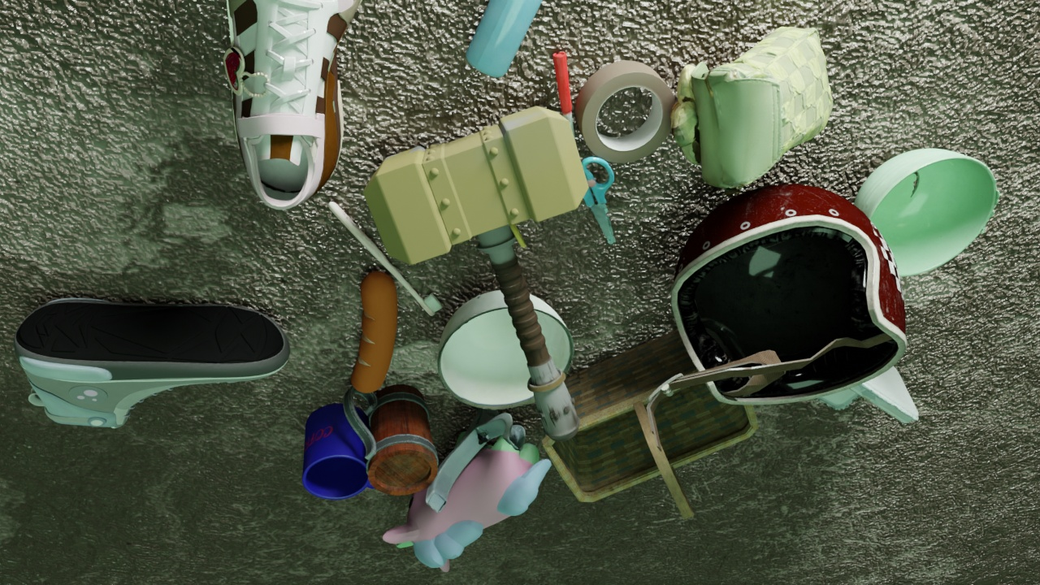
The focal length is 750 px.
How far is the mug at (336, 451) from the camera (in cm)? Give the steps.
Edge pixels: (336, 403), (336, 500)
Real span ≈ 11.8 cm
Span in pixels = 500 - 403 = 97 px
Depth = focal length × real span / span in pixels = 750 × 11.8 / 97 = 91.2 cm
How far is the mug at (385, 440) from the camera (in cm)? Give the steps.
Edge pixels: (382, 388), (418, 491)
Real span ≈ 12.8 cm
Span in pixels = √((418 - 382)² + (491 - 388)²) = 109 px
Depth = focal length × real span / span in pixels = 750 × 12.8 / 109 = 88.1 cm
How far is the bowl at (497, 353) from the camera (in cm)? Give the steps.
Edge pixels: (438, 350), (573, 350)
Real span ≈ 15.4 cm
Span in pixels = 573 - 438 = 135 px
Depth = focal length × real span / span in pixels = 750 × 15.4 / 135 = 85.6 cm
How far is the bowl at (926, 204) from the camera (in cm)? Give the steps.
Edge pixels: (882, 237), (989, 168)
Real span ≈ 14.1 cm
Span in pixels = √((989 - 882)² + (237 - 168)²) = 127 px
Depth = focal length × real span / span in pixels = 750 × 14.1 / 127 = 83.3 cm
